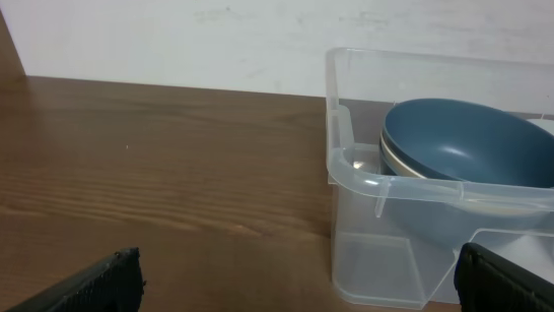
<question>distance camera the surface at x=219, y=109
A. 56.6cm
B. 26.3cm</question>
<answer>A. 56.6cm</answer>
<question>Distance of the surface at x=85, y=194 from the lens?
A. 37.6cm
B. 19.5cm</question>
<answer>A. 37.6cm</answer>
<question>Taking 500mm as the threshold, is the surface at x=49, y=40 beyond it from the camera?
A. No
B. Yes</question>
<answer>B. Yes</answer>
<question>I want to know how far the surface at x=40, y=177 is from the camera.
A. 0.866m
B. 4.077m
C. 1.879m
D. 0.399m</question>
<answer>D. 0.399m</answer>
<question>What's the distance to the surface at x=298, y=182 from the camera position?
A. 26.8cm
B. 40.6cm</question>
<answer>B. 40.6cm</answer>
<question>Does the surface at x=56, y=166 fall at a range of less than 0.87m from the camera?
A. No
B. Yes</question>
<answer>B. Yes</answer>
